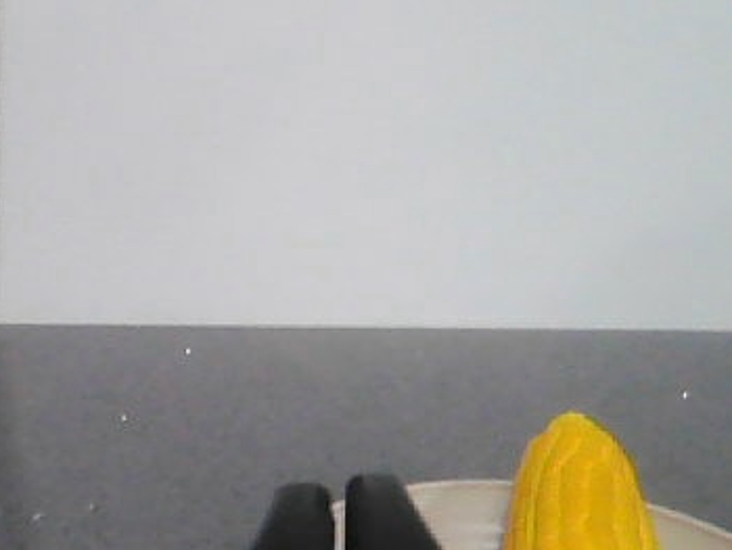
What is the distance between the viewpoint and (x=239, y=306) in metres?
0.679

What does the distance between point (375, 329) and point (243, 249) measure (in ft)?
0.328

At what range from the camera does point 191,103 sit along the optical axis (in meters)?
0.644

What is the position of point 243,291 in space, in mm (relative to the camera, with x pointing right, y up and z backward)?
(-81, -12, -676)

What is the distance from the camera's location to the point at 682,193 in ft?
2.180

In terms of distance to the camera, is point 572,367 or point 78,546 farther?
point 572,367

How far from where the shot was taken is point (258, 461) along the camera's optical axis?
487 mm

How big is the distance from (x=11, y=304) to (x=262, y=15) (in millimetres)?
249

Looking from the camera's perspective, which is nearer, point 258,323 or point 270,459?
point 270,459

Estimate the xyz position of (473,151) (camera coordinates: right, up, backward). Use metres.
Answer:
(0.067, 0.077, -0.655)

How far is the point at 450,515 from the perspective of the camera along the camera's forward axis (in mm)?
382

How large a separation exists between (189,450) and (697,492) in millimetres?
235

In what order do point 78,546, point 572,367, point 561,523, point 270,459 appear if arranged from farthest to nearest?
point 572,367
point 270,459
point 78,546
point 561,523

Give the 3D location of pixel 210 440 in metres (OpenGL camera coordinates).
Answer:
(-0.077, -0.082, -0.507)

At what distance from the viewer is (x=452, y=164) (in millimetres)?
657

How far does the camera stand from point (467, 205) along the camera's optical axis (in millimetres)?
664

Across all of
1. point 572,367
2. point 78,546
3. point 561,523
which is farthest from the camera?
point 572,367

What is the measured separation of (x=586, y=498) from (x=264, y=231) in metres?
0.369

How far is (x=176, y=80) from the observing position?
64.0 cm

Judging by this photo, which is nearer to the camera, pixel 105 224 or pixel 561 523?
pixel 561 523

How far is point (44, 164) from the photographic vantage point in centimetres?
65.1

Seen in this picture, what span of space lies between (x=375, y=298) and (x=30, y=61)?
10.32 inches

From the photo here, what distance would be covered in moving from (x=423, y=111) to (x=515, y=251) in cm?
10.9
